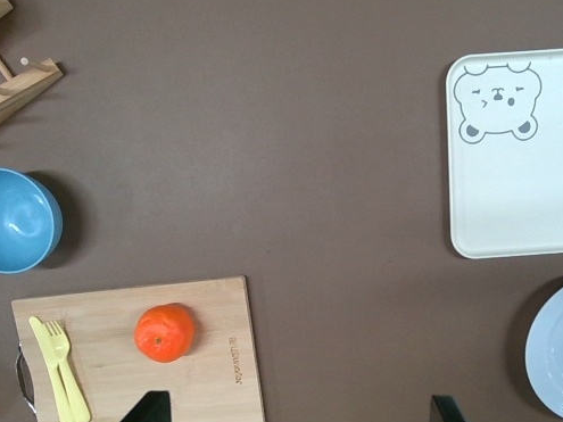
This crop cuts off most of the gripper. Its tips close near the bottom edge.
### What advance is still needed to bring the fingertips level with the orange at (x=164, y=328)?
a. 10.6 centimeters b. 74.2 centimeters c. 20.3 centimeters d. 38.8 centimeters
d. 38.8 centimeters

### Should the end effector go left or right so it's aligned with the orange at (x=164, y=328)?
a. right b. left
b. left

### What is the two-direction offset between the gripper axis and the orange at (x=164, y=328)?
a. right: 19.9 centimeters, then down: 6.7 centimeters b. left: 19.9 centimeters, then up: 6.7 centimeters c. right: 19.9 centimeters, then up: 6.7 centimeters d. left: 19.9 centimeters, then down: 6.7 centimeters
d. left: 19.9 centimeters, then down: 6.7 centimeters

